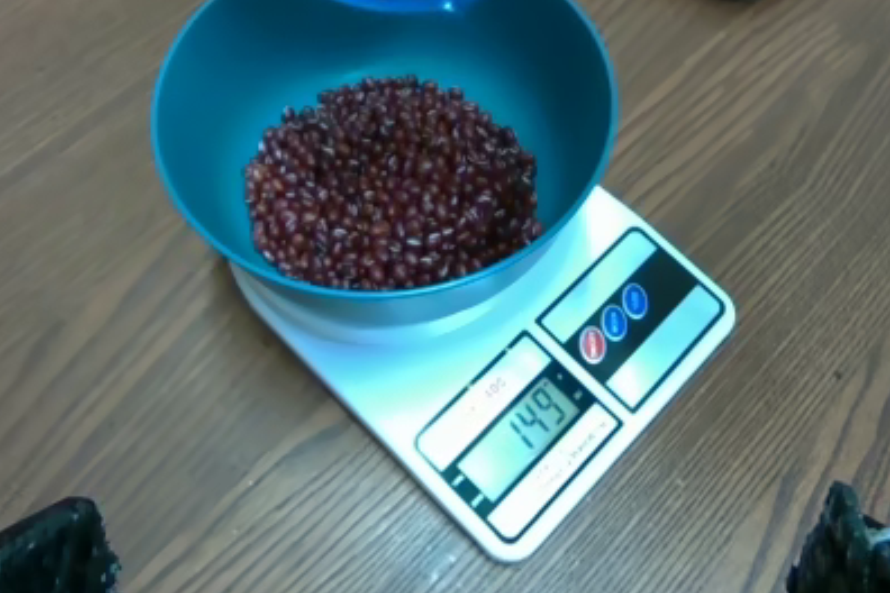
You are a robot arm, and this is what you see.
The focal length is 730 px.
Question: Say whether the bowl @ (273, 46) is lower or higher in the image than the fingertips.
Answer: Higher.

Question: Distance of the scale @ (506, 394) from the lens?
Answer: 29.8 cm.

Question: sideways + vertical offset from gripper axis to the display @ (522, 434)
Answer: 2.2 cm to the right; 11.1 cm down.

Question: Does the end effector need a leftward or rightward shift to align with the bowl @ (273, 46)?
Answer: Left.

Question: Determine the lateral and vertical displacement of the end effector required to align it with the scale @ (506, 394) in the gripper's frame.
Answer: 1.6 cm to the right; 10.0 cm down.

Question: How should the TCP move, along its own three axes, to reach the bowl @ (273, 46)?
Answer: 8.4 cm to the left; 2.6 cm up; 25.4 cm forward.

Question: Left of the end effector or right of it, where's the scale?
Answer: Right.

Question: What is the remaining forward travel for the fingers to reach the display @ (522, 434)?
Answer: 16.6 cm.

